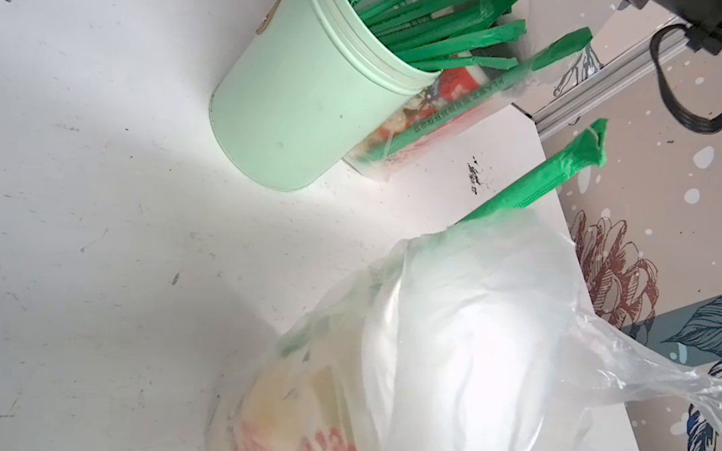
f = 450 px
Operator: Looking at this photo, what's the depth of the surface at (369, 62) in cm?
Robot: 27.9
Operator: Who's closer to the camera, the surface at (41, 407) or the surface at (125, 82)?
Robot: surface at (41, 407)
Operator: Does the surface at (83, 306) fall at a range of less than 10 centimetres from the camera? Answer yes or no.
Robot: No.
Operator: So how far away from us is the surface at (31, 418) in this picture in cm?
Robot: 23.0
